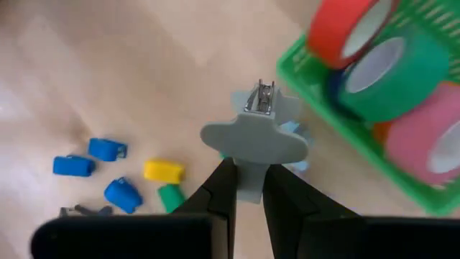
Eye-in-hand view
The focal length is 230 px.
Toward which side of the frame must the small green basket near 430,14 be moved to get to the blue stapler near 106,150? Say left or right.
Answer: Left
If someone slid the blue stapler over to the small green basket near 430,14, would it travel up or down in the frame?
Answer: Up
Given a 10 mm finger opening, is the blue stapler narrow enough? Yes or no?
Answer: No
